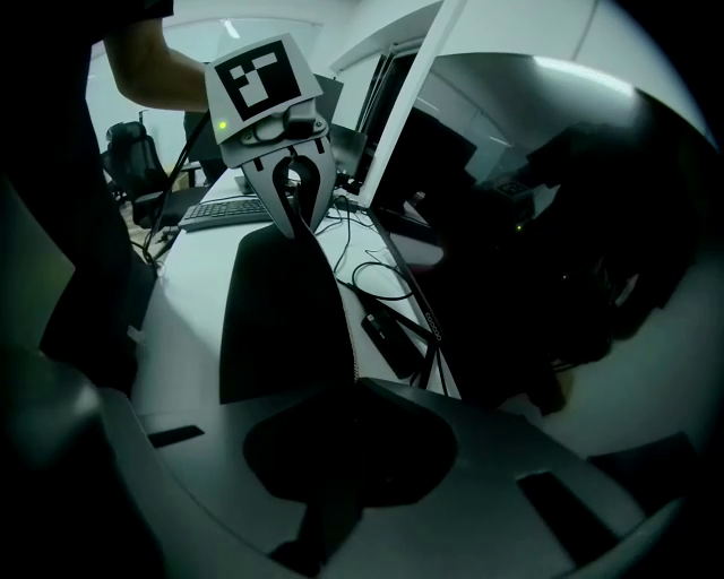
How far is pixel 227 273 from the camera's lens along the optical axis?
293 millimetres

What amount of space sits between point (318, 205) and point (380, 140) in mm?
714

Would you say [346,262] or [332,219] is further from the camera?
[332,219]

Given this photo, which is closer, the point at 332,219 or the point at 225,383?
the point at 225,383

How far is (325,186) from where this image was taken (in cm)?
16.9

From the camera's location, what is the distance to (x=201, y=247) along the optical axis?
1.016ft

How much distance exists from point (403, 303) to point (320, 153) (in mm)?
322

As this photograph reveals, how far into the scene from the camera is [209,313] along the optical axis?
23.7 cm

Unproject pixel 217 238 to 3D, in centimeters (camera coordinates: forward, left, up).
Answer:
(33.9, 34.7, 13.2)

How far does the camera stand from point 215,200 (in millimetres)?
411

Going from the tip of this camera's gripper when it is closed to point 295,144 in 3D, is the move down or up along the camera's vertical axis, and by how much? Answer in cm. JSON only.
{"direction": "up", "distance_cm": 20.2}

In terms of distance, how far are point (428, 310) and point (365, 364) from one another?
13.5 cm

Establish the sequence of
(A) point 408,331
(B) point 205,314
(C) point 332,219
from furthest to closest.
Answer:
1. (C) point 332,219
2. (A) point 408,331
3. (B) point 205,314

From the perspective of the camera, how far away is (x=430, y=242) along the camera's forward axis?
0.233 m

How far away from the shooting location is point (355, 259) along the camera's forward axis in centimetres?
42.3

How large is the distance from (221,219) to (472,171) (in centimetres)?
53.2

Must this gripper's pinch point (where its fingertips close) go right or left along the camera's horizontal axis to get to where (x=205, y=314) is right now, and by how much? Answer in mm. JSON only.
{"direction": "left", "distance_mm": 256}

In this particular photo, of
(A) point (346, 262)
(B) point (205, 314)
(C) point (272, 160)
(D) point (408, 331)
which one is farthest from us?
(A) point (346, 262)

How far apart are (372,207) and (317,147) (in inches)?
9.62

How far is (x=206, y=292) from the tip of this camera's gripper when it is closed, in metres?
0.319

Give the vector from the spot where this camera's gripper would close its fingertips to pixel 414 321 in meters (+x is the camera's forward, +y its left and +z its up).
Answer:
(0.251, -0.128, -0.013)

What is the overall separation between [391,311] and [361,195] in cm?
56.1

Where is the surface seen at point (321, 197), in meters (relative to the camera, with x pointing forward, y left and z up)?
(0.173, 0.041, 0.105)

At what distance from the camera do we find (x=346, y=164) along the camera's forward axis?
72.6cm

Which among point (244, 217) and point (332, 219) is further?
point (332, 219)

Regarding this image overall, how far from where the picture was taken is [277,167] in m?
0.146

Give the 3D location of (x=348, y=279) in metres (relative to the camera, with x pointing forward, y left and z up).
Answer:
(0.376, 0.022, 0.026)
